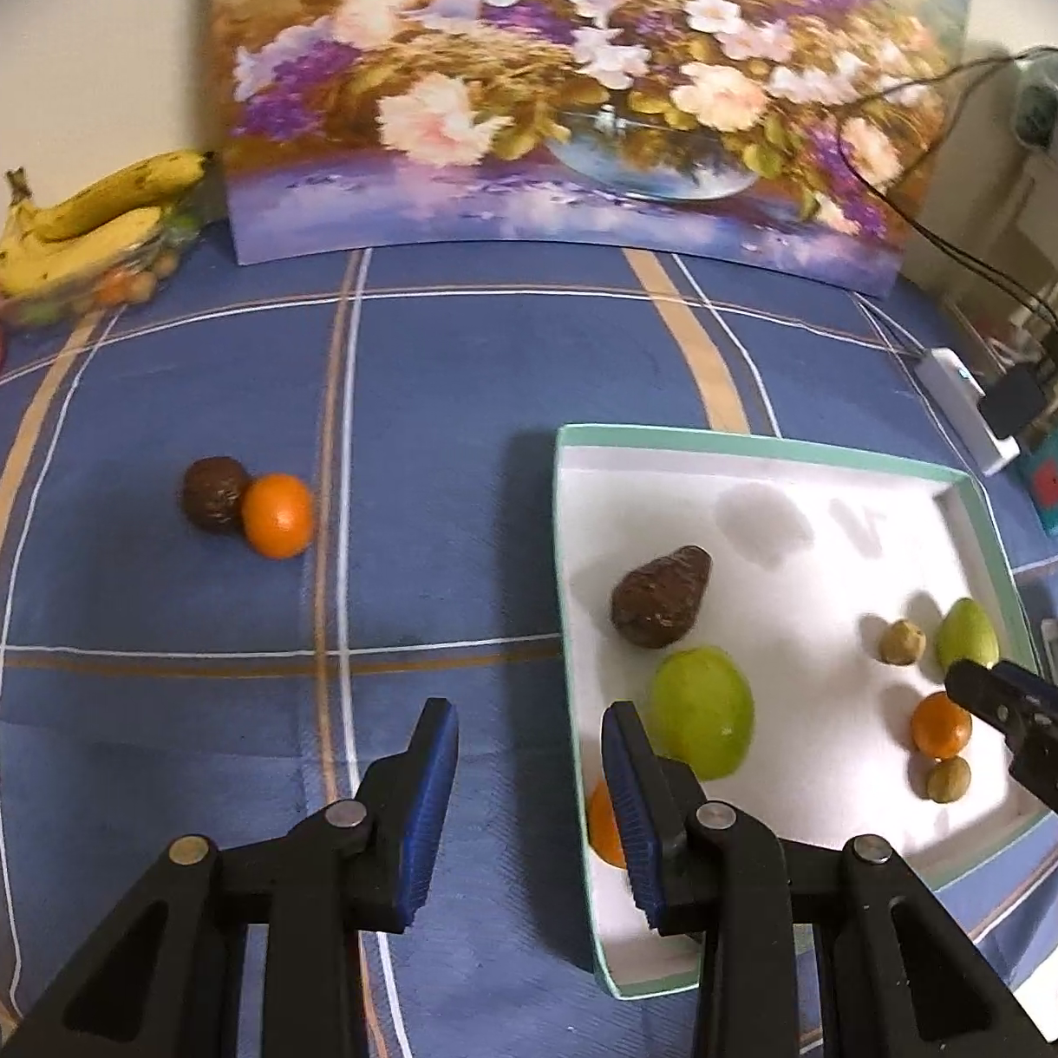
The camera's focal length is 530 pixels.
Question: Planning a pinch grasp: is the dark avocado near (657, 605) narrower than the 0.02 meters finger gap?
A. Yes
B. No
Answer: B

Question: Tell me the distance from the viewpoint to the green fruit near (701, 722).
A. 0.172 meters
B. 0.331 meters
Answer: A

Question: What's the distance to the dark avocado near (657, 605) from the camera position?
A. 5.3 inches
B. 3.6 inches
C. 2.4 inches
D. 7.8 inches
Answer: D

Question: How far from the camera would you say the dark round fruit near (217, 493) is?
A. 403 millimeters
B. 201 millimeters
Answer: B

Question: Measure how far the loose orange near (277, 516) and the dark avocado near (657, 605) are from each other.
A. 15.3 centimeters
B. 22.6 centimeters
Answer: A

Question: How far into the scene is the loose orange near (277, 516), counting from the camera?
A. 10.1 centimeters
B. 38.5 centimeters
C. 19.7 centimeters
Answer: C

